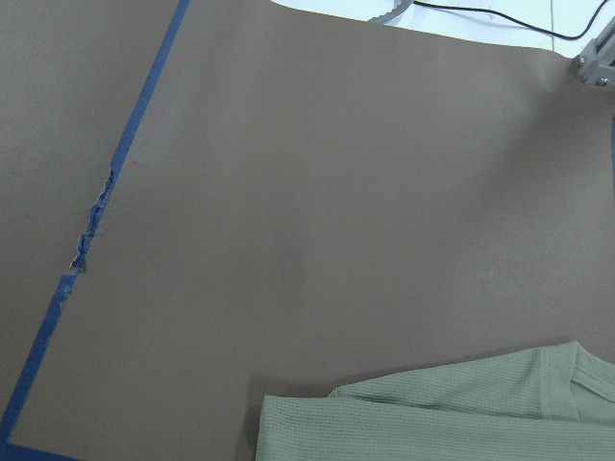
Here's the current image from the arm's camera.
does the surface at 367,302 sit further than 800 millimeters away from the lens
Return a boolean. False
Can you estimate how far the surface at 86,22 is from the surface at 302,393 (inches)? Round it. Roughly 15 inches.
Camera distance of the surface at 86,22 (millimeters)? It's roughly 401 millimeters from the lens.
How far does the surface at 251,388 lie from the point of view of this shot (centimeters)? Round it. The camera is 29 centimeters from the surface at 251,388.
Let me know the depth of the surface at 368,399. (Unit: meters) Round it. Maybe 0.29 meters.
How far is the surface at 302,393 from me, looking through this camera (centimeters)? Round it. I'd estimate 29 centimeters.
